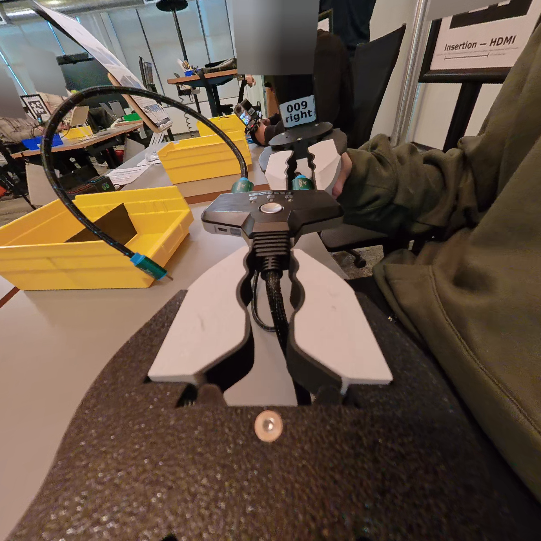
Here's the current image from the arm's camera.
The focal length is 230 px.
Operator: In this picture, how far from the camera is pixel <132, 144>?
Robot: 3544 mm
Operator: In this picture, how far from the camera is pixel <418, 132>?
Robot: 3069 mm
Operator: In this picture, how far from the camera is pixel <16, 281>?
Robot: 403 mm
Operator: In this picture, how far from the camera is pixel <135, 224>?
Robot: 528 mm
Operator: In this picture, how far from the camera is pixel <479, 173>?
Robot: 312 mm
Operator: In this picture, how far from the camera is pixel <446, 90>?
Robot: 2516 mm
